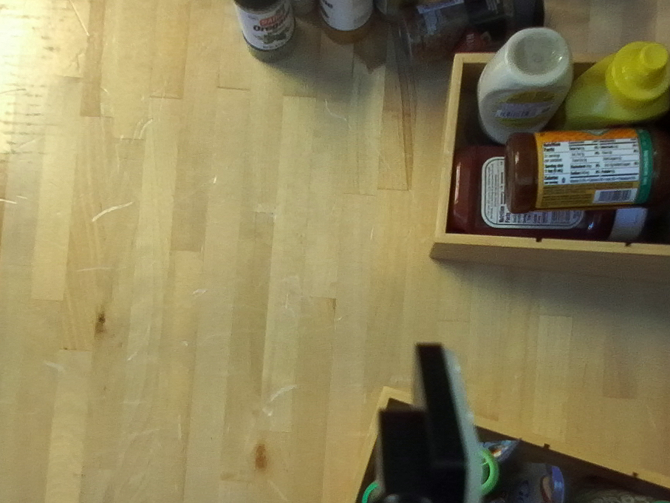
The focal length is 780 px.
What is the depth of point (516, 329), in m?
0.640
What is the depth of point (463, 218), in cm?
58.4
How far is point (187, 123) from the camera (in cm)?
65.2
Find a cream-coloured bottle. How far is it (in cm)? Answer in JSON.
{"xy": [524, 84], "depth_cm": 50.4}
